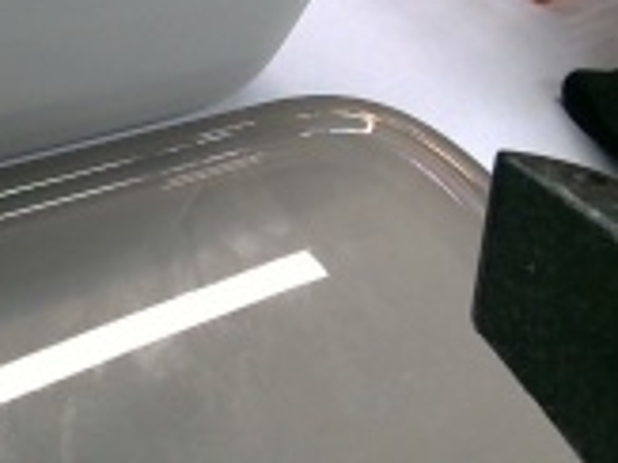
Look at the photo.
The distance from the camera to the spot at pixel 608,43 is 26.9 centimetres.
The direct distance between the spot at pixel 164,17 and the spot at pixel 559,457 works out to 10.1 centimetres.
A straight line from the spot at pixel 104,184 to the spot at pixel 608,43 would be 17.9 centimetres long.
